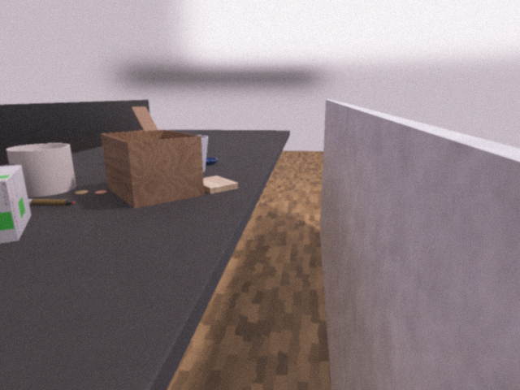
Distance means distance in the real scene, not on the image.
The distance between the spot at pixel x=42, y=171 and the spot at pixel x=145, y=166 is 24 centimetres.
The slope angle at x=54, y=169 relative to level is 90°.
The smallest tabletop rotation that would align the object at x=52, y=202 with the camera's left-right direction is 4°.
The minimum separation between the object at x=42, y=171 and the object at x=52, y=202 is 5 centimetres.
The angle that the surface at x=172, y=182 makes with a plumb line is 0°.
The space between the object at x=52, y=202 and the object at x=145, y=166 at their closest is 8 centimetres.
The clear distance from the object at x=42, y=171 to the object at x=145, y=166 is 7 centimetres.
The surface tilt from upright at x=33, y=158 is 0°.
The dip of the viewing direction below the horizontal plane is 16°.
